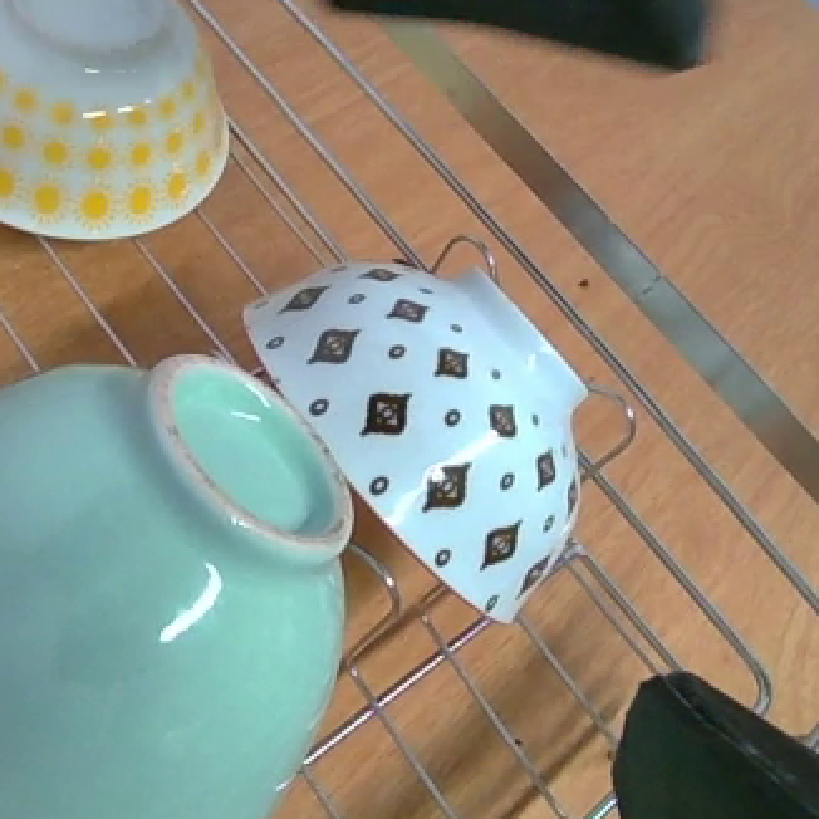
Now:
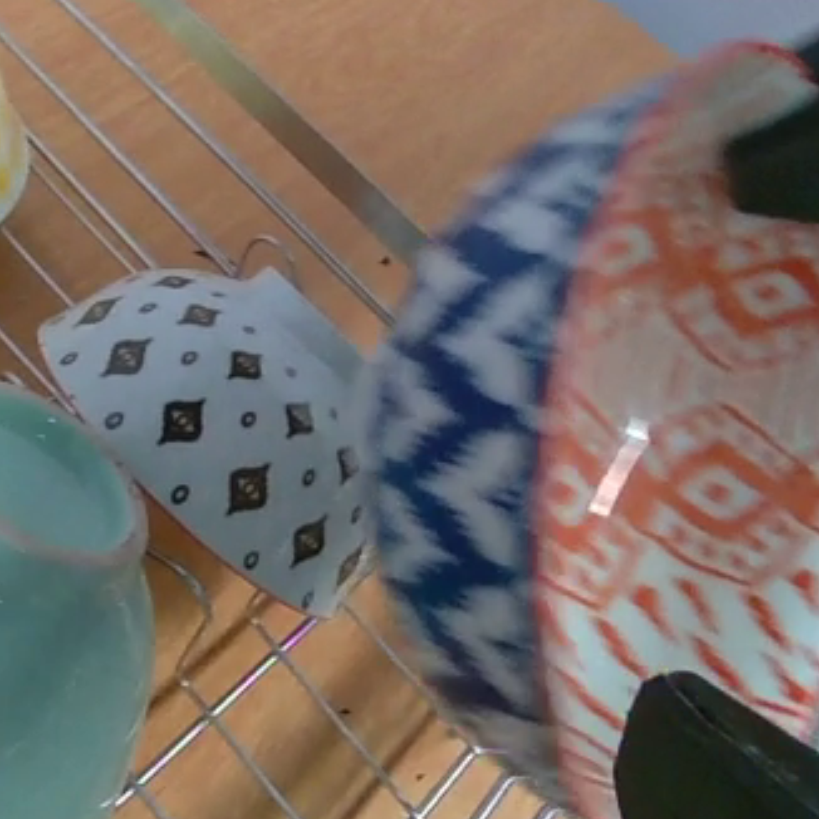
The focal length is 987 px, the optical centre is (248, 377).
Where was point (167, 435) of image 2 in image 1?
[370, 426]
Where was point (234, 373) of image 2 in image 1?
[441, 370]
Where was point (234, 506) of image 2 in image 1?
[432, 502]
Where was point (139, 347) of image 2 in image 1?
[347, 337]
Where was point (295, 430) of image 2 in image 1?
[497, 433]
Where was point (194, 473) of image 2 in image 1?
[395, 466]
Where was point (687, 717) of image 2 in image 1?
on the gripper
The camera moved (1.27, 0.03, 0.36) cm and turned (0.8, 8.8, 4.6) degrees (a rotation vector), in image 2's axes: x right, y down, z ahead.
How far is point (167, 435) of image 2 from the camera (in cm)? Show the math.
Match in image 1: (370, 426)
Lens distortion: small
With the camera's turn undone = (370, 426) rotated by (-0.8, -8.8, -4.6) degrees = (222, 436)
Shift in x = 222 - 167 = 55 px
Pixels from centre = 222 - 248 = -26 px
Depth = (focal length * move right - pixels from centre * move ahead) / shift = (987 * 1.27 - (-26) * 0.36) / 55 = (1253.49 - (-9.36)) / 55 = 1262.85 / 55 = 23.0 cm
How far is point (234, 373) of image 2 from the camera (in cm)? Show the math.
Match in image 1: (441, 370)
Lens distortion: small
With the camera's turn undone = (441, 370) rotated by (-0.8, -8.8, -4.6) degrees = (287, 375)
Shift in x = 287 - 234 = 53 px
Pixels from centre = 287 - 248 = 39 px
Depth = (focal length * move right - pixels from centre * move ahead) / shift = (987 * 1.27 - 39 * 0.36) / 53 = (1253.49 - 14.04) / 53 = 1239.45 / 53 = 23.4 cm
